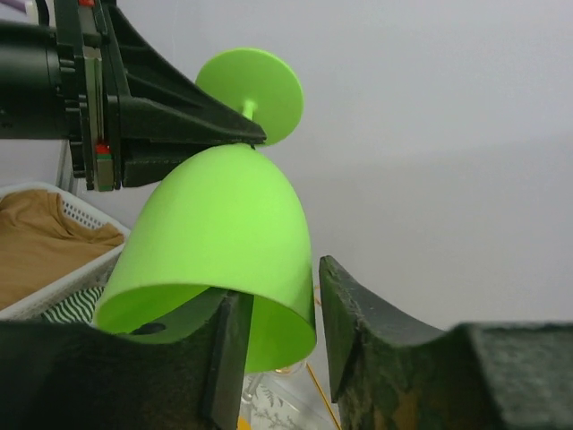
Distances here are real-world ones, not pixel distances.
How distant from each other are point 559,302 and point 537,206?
0.441 feet

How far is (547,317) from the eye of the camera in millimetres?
472

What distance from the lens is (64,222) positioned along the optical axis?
28.20 inches

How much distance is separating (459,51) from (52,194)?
77.8 cm

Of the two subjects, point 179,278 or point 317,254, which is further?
point 317,254

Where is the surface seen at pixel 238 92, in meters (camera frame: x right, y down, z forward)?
(-0.033, -0.082, 0.226)

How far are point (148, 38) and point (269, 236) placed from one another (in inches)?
24.81

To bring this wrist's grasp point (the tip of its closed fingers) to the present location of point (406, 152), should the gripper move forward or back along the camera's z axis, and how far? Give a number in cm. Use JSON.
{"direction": "forward", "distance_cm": 34.3}

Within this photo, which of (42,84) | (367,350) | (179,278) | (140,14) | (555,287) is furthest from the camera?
(140,14)

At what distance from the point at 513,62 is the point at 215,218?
462 mm

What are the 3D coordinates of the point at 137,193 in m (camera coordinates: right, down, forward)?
(-0.313, -0.054, 0.719)

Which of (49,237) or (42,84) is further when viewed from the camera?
(49,237)

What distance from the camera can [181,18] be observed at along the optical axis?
57.8 centimetres

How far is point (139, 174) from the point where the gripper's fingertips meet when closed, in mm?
98

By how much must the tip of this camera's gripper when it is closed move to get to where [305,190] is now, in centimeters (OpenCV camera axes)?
(2.7, -6.5, 41.7)

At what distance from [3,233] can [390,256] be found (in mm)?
689

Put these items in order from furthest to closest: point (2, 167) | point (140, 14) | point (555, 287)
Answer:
1. point (2, 167)
2. point (140, 14)
3. point (555, 287)

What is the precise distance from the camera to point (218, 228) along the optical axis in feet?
0.402

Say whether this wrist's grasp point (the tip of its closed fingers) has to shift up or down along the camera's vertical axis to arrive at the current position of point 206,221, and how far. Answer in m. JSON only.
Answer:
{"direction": "up", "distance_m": 0.018}

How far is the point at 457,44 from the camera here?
1.444 ft

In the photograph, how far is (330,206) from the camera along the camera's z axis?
55.6cm

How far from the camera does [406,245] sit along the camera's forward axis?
1.717 ft

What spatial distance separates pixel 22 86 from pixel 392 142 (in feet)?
1.427

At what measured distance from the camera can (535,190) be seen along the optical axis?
17.38 inches

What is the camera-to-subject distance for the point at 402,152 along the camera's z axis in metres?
0.494

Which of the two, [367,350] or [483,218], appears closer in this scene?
[367,350]

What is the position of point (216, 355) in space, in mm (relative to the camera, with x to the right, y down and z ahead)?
(-16, 30, 76)
